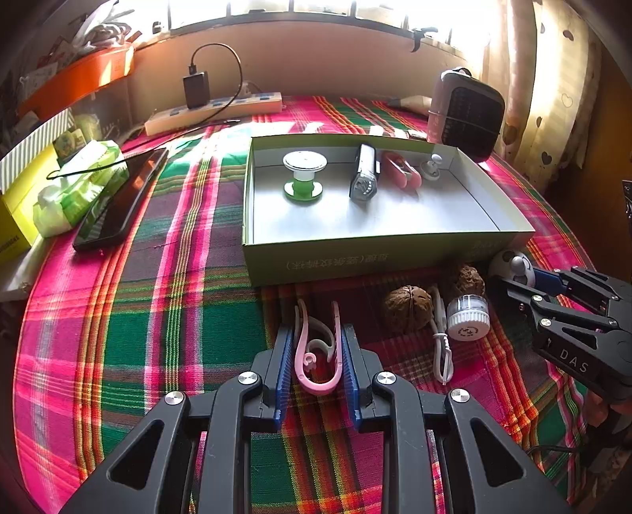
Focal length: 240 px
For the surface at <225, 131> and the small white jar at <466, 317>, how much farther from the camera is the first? The surface at <225, 131> is farther by 19.0 centimetres.
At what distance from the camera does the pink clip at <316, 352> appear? Somewhere near 12.1 centimetres.
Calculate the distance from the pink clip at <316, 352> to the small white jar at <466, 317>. Somewhere around 8.4 centimetres.
